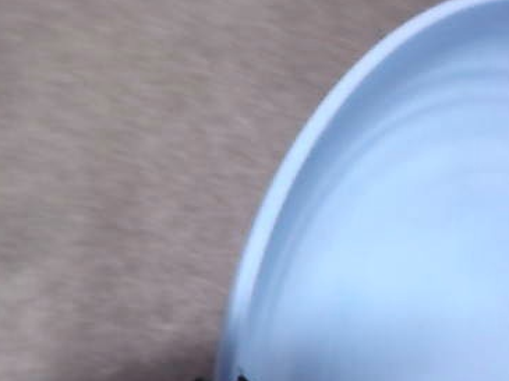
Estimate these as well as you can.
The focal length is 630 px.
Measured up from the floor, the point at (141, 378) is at 0.0 centimetres.
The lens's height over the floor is 14.8 centimetres.
